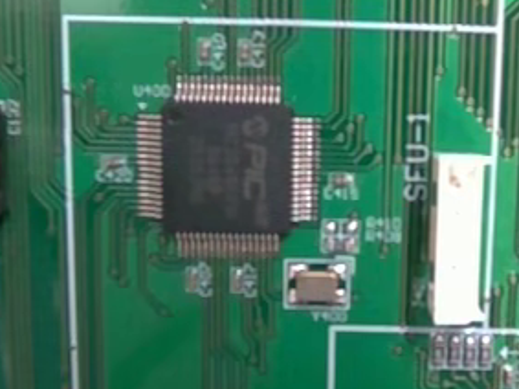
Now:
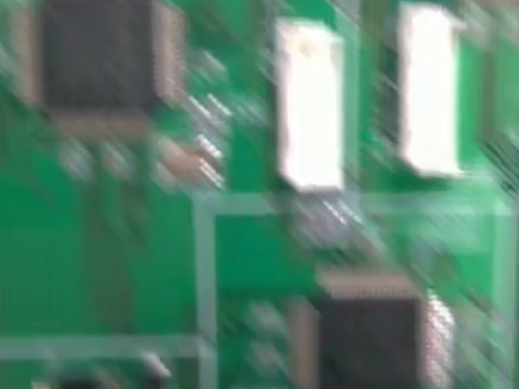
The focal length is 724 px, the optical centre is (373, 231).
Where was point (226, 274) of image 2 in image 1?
out of view
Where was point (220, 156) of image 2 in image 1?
[354, 281]
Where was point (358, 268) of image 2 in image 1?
out of view
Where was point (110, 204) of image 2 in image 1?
[234, 327]
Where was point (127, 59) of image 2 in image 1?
[258, 176]
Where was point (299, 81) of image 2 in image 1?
[448, 210]
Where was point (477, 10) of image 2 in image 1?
out of view
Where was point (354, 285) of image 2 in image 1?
out of view
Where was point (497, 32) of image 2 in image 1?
out of view
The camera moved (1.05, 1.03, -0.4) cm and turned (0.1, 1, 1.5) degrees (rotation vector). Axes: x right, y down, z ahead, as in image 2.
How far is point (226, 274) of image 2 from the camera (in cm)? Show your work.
Same point in image 1: out of view, so can't triangulate
Depth by eye ≈ 6.3 cm
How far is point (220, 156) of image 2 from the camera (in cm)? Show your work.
Same point in image 1: (354, 281)
Lens distortion: small
Corrected for the turn = (354, 281) rotated by (-0.1, -1, -1.5) degrees = (343, 283)
Disparity in y = 283 − 156 = 127 px
Pixels from centre = 283 − 231 = 52 px
Depth = (focal length × move down − pixels from centre × move ahead) ÷ disparity = (724 × 1.03 − 52 × (-0.4)) ÷ 127 = (745.72 − (-20.8)) ÷ 127 = 766.52 ÷ 127 = 6.0 cm
